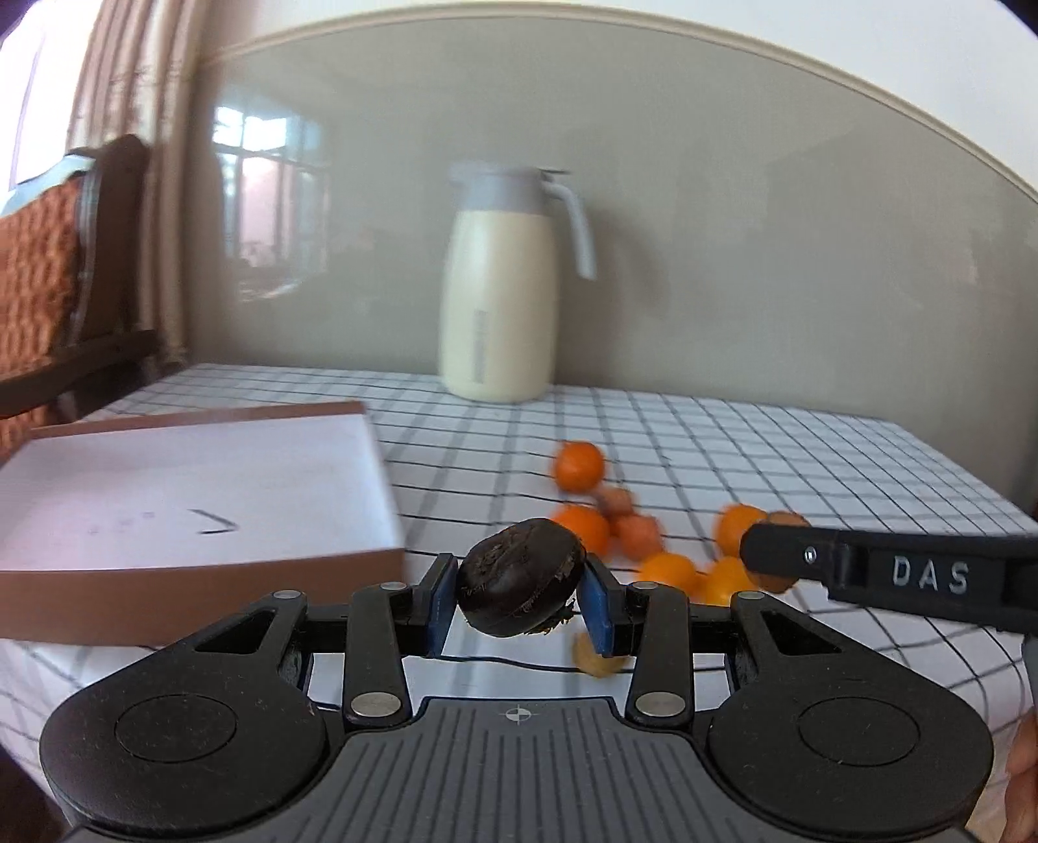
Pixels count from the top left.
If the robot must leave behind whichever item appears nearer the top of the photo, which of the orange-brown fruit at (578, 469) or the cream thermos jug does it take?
The orange-brown fruit.
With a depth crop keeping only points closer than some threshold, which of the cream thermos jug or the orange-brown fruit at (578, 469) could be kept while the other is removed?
The orange-brown fruit.
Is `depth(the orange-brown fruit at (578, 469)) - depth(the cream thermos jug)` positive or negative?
Negative.
